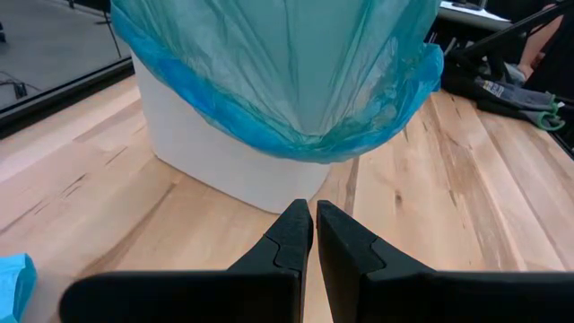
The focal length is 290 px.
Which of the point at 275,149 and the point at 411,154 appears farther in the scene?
the point at 411,154

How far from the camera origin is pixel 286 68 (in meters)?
0.166

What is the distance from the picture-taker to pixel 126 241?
8.96 inches

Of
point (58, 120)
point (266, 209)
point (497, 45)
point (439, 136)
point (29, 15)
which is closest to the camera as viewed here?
point (266, 209)

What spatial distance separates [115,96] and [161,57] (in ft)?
0.786

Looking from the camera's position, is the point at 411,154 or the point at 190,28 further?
the point at 411,154

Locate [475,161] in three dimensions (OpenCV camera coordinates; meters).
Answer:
(0.276, -0.004, 0.426)

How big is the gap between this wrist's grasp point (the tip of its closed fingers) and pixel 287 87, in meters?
0.089

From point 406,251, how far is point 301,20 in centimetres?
22.6

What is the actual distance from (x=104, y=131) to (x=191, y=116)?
15.2cm

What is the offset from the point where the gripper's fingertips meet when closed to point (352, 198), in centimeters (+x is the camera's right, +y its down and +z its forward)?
(5.8, 1.8, 20.6)

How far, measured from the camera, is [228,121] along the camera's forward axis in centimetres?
17.4

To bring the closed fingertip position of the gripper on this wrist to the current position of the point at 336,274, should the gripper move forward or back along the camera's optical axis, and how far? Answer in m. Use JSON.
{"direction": "back", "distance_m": 0.029}

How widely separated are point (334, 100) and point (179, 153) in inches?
6.74

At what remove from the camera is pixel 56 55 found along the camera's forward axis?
1.995 meters

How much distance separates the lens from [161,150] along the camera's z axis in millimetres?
289

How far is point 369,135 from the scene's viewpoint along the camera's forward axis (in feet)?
0.579

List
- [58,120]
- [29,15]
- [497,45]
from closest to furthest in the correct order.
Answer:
[58,120] < [497,45] < [29,15]

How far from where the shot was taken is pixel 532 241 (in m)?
0.318

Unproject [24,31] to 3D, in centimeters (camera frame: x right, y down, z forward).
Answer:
(-198.7, -99.7, 216.3)

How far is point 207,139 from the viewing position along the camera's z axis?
24.6 centimetres

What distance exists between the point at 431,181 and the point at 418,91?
0.216 m

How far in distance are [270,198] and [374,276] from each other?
210 mm

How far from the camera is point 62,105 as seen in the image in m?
0.339

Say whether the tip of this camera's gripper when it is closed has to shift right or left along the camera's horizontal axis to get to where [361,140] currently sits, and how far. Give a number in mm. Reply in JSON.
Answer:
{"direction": "right", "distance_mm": 34}

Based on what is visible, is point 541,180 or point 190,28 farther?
point 541,180

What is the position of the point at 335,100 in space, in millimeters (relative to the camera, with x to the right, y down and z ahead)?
(28, -38, 172)
